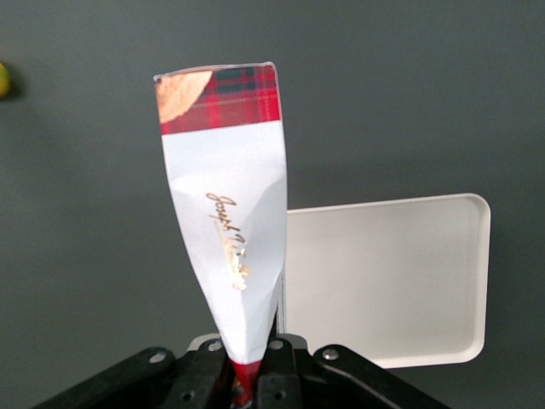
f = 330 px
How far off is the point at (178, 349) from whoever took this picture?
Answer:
Approx. 0.519 meters
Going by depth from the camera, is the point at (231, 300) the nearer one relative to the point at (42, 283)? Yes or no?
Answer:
Yes
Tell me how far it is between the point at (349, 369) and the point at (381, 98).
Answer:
Approx. 0.398 meters
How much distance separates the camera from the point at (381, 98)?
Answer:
Approx. 0.428 meters
